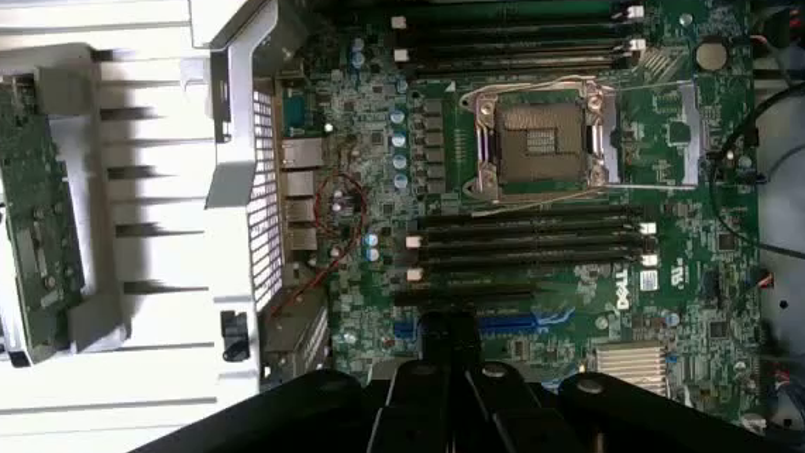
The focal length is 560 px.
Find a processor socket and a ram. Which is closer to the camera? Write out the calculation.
Processor socket: at (540, 143), depth ≈ 35.6 cm
Ram: at (34, 196), depth ≈ 31.6 cm
Compare the depths: 31.6 < 35.6
Closer to the camera: ram
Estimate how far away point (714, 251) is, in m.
0.361
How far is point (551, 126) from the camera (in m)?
0.356
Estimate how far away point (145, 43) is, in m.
0.373
